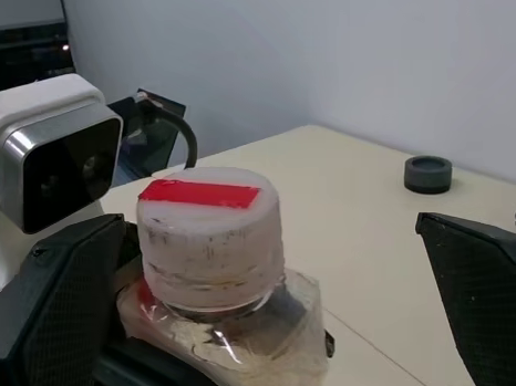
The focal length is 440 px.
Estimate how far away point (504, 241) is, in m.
0.08
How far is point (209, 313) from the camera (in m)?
0.11
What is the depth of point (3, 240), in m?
0.15
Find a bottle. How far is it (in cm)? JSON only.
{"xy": [216, 301], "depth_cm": 10.5}
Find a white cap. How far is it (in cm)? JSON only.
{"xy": [214, 258], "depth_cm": 9.8}
